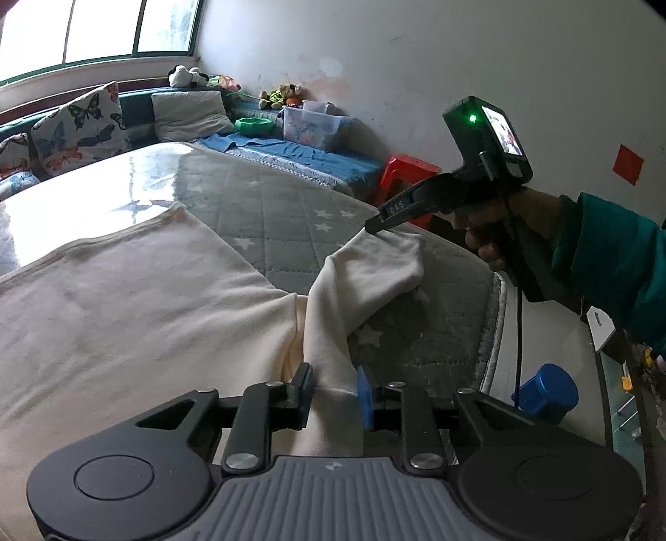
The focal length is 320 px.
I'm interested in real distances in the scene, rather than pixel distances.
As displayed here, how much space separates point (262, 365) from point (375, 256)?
174mm

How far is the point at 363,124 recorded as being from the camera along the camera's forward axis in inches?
77.98

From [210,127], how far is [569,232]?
2199mm

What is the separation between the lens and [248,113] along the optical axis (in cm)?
215.9

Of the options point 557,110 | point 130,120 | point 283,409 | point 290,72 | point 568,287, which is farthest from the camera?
point 290,72

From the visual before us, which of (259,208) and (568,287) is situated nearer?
(568,287)

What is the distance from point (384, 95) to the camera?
1.825 metres

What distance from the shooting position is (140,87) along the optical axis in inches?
72.58

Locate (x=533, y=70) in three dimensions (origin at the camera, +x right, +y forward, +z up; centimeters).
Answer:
(116.3, 129.6, 121.0)

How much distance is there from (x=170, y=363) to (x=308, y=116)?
1991 mm

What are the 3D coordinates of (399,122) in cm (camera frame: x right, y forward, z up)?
(42.2, 185.9, 96.5)

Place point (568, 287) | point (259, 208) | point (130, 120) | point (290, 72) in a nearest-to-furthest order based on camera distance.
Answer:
point (568, 287), point (259, 208), point (130, 120), point (290, 72)

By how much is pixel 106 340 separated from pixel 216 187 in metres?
0.292

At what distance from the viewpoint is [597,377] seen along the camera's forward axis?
46.66 inches

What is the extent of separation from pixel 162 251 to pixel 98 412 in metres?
0.164

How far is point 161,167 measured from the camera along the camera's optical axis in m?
0.453

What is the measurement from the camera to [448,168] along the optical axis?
182.7cm

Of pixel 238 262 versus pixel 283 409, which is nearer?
pixel 283 409

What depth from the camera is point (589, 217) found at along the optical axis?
190 mm

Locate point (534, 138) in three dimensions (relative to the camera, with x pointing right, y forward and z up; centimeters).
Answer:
(118.5, 148.4, 81.0)

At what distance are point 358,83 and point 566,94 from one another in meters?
1.345

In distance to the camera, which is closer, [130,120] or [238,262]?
[238,262]

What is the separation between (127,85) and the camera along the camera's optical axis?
5.728 ft
